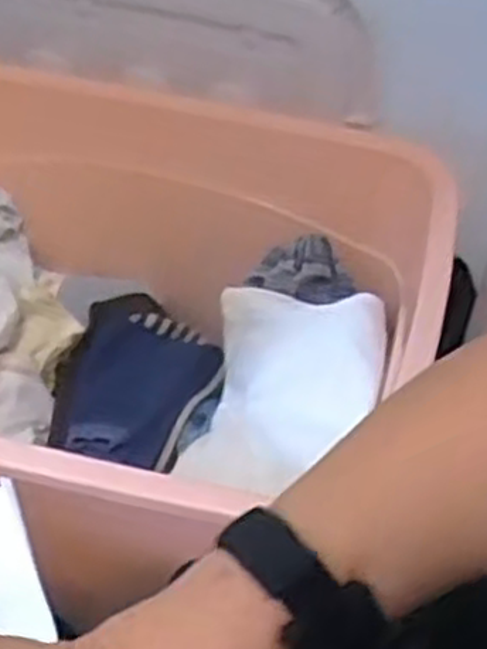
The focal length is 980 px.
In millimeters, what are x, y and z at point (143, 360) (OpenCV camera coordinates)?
(-122, 45, 1197)

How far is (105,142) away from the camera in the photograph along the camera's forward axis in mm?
1214

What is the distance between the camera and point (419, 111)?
3.817 ft

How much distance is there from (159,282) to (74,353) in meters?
0.187

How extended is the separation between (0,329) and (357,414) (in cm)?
40.6

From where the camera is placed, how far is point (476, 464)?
1.090 feet

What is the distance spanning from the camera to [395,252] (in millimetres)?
1178

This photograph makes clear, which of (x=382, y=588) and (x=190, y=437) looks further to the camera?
(x=190, y=437)

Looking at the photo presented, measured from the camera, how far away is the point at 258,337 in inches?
43.54

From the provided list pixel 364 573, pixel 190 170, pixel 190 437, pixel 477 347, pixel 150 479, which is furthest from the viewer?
pixel 190 170

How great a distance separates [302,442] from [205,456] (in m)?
0.103

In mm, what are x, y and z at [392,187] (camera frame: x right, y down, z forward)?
(166, -148, 1122)

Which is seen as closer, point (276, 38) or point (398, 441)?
point (398, 441)

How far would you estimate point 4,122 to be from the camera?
121.7 cm

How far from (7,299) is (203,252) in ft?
0.896

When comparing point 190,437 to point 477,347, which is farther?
point 190,437

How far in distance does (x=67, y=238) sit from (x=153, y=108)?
0.737 feet

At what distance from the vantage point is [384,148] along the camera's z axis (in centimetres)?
110.9

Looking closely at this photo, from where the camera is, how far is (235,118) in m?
1.164

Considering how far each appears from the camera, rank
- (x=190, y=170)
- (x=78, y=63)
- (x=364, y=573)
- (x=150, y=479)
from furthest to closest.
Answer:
(x=78, y=63), (x=190, y=170), (x=150, y=479), (x=364, y=573)

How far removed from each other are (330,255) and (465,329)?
1.117 feet

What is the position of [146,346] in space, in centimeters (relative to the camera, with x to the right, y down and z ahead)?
(-12.0, 2.9, 121.6)

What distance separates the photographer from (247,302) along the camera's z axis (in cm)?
112.2
